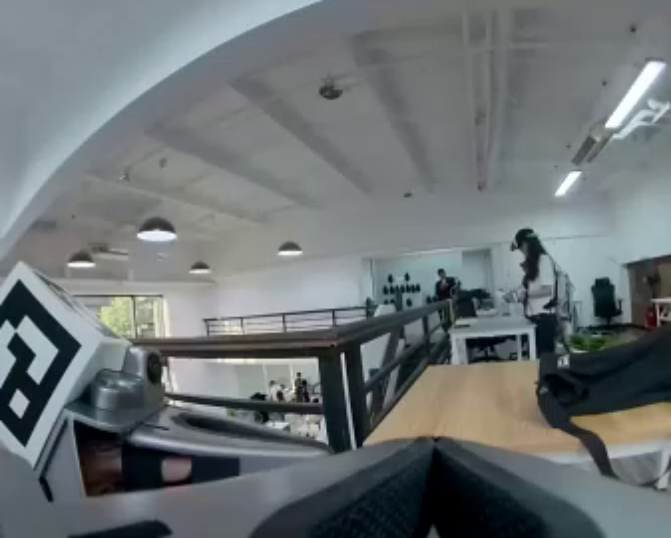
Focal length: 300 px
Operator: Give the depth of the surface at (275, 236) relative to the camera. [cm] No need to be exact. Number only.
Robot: 708
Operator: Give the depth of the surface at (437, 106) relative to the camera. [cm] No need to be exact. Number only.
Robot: 371
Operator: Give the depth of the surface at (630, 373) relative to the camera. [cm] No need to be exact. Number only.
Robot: 46
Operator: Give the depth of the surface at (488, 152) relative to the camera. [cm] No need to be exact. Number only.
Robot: 423
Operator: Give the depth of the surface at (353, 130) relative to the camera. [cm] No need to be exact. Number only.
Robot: 453
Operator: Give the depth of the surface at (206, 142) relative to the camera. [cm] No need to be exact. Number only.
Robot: 462
